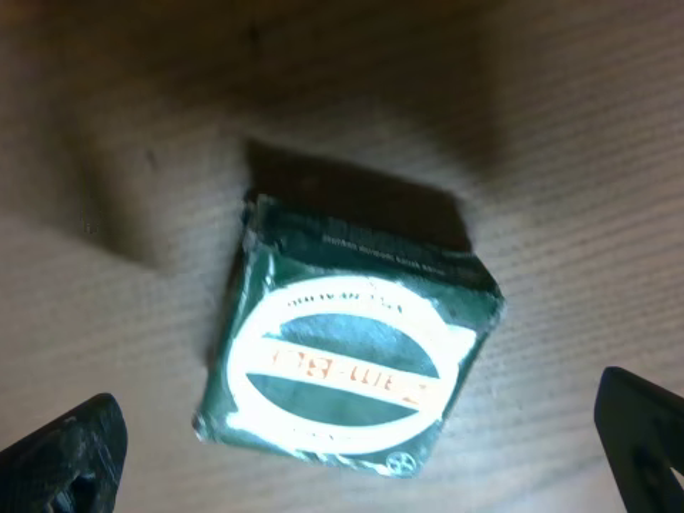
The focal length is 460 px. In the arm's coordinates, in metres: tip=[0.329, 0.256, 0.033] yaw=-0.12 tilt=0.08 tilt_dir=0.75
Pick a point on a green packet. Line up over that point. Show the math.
Green packet: pixel (368, 308)
Where the gripper would land: (342, 379)
Error right in the image ≈ 0.005 m
Error up in the image ≈ 0.018 m
Image right, in the arm's axes = (cos(yaw), sin(yaw)) = (cos(-0.12), sin(-0.12)) = (0.993, -0.120)
Image up, in the arm's axes = (-sin(yaw), cos(yaw)) = (0.120, 0.993)
Move = error right × image right + error up × image up = 0.005 × (0.993, -0.120) + 0.018 × (0.120, 0.993) = (0.007, 0.017) m
New position = tip + move = (0.329, 0.256) + (0.007, 0.017) = (0.336, 0.273) m
Distance to move = √(0.007² + 0.017²) = 0.018 m
Lined up before the move (within 0.02 m)? 0.018 < 0.02, so yes
